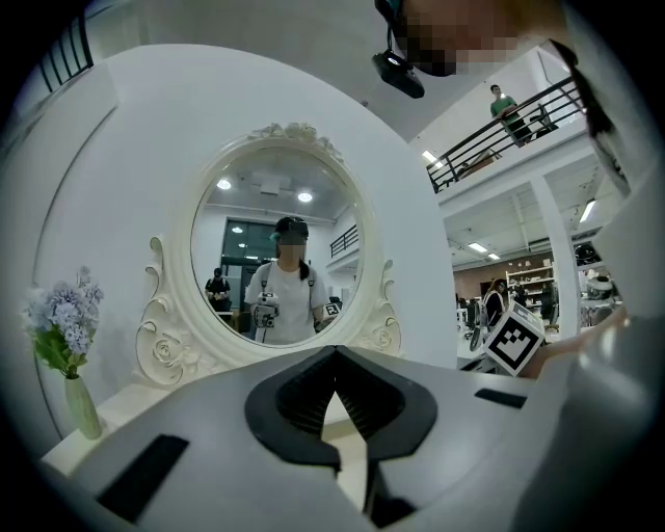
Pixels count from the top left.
**distance camera the point at (398, 200)
[inches] Use a full sentence.**
Relative to the camera, the point at (398, 200) sits at a depth of 23.5 in.

**distance camera the point at (217, 222)
[inches] Use a full sentence.**
Relative to the camera, the point at (217, 222) sits at a depth of 12.9 in.

**distance camera the point at (475, 262)
[inches] Use a full sentence.**
Relative to the camera, the point at (475, 262) sits at a depth of 191.2 in.

**distance camera the point at (204, 283)
[inches] Use a full sentence.**
Relative to the camera, the point at (204, 283) sits at a depth of 11.4 in.

**distance camera the point at (436, 267)
[inches] Use a full sentence.**
Relative to the camera, the point at (436, 267) sits at a depth of 25.9 in.

